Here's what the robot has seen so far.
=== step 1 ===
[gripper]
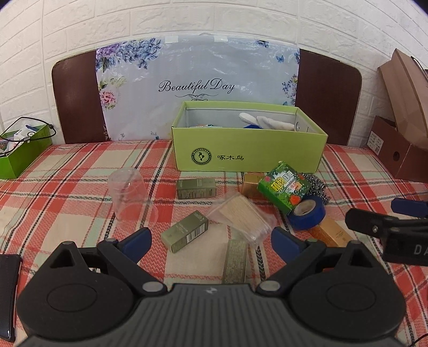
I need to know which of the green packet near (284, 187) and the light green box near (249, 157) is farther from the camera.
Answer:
the light green box
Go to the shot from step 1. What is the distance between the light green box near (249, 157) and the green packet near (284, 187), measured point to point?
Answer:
3.9 in
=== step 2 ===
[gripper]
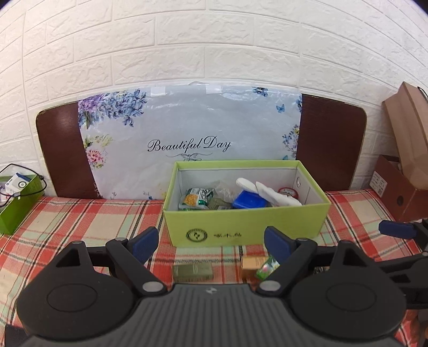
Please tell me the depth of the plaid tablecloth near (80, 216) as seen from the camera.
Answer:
15.5 in
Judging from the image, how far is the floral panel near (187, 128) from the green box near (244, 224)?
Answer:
8.5 in
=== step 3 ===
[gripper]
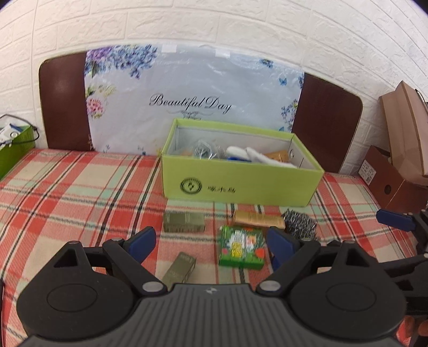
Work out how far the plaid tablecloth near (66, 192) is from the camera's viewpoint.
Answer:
12.1 in
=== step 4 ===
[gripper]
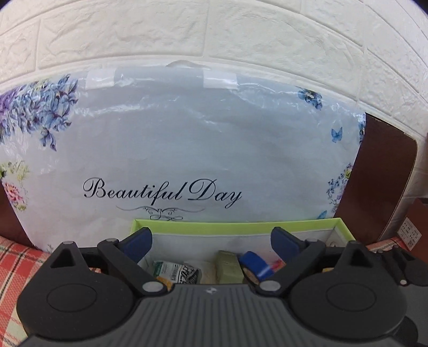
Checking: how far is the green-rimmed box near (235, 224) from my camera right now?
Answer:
8.8 in
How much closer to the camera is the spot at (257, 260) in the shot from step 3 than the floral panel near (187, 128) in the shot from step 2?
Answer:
5.6 in
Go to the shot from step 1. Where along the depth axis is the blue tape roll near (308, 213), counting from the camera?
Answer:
9.5 in
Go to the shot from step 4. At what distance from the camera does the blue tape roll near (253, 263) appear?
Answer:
8.7 in
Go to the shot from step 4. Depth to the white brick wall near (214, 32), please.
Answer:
5.9 in
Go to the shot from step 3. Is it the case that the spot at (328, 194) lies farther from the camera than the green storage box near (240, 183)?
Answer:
yes
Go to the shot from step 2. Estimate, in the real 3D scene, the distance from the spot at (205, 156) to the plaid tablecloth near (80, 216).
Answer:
13.0 in
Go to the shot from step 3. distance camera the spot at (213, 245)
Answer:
10.9 in
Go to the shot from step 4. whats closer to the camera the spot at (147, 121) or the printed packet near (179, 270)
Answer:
the spot at (147, 121)
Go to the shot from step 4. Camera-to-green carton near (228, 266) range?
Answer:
8.6 in
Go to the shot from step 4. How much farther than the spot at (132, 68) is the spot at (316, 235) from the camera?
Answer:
4.2 in
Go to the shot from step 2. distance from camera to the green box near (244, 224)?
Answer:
12.1 in
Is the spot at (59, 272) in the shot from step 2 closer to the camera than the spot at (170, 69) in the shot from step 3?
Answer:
yes
